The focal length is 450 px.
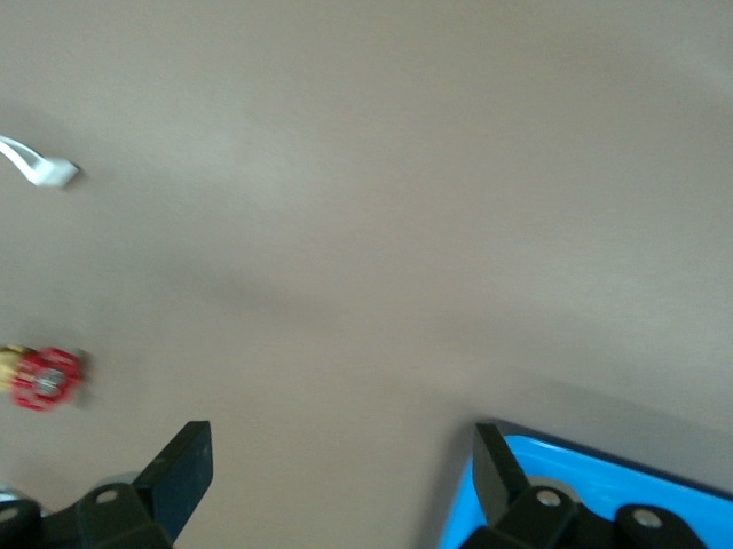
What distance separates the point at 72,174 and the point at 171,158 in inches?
3.55

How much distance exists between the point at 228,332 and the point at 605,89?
355 millimetres

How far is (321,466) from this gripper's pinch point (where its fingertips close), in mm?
233

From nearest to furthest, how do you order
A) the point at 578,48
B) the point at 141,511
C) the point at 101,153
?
the point at 141,511
the point at 578,48
the point at 101,153

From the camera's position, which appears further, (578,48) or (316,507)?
(316,507)

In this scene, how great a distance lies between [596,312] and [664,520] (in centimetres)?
27.7

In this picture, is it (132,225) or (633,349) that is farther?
(132,225)

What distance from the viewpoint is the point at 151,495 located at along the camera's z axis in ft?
0.371

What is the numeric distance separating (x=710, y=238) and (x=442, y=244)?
20.1 cm

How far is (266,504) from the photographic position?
1.253ft

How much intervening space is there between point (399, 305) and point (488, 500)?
0.767 feet

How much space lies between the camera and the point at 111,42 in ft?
1.201

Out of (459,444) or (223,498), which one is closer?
(459,444)

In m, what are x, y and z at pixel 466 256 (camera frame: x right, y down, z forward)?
(0.076, -0.018, 0.351)

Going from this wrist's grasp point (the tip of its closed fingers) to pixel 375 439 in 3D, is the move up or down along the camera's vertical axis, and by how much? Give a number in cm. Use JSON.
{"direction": "down", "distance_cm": 7.1}

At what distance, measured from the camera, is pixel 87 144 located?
0.374m

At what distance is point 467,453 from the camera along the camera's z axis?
14.24 inches

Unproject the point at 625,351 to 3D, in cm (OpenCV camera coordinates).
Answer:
(19.9, 5.6, 34.4)

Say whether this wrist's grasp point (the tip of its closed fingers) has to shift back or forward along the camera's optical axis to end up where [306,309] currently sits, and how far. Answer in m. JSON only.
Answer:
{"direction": "forward", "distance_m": 0.202}

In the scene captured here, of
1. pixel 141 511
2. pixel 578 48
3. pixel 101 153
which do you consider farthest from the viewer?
pixel 101 153

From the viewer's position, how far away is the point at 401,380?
0.363m

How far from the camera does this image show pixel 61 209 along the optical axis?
38.0 centimetres

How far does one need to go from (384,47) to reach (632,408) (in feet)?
1.131

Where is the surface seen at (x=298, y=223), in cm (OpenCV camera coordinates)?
(-5.8, -4.6, 36.2)

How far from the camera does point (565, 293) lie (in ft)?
1.134

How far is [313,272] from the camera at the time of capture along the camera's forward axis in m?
0.363

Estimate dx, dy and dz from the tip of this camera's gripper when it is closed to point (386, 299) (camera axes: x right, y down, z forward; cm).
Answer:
(2.4, -4.6, 19.5)
